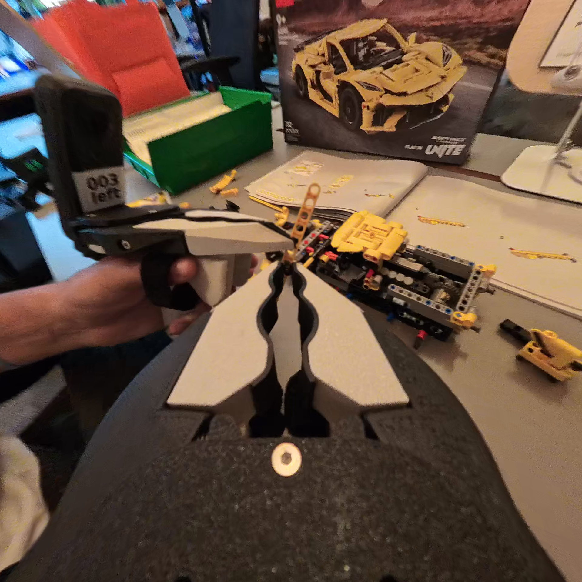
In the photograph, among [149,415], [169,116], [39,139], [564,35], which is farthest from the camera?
[39,139]

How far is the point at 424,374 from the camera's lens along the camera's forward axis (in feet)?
0.234

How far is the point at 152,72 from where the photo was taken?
0.793m

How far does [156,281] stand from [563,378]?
1.006 feet

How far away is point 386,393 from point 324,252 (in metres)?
0.227

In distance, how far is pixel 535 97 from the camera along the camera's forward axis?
2273mm

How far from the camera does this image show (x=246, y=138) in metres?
0.521

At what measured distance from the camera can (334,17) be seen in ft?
1.291

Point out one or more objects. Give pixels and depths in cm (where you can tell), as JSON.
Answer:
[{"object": "beam", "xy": [305, 214]}, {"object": "open book", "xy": [340, 179], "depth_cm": 43.9}, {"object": "box", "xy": [378, 78], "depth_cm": 41.2}, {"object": "half-built car", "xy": [393, 271], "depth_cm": 25.1}, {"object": "counter", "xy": [519, 425], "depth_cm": 18.4}]

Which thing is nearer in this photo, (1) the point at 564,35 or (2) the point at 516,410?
(2) the point at 516,410

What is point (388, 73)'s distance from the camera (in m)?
0.400

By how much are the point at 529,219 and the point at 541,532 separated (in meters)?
0.335

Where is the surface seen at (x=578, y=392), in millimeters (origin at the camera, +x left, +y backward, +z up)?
(-226, -192, -80)

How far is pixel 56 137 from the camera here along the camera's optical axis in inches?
6.06

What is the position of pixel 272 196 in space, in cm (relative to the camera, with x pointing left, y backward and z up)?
(3.4, -43.6, 16.9)

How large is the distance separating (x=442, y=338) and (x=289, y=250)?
17.5 cm

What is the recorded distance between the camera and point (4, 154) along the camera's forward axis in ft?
2.766

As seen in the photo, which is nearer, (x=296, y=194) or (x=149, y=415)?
(x=149, y=415)
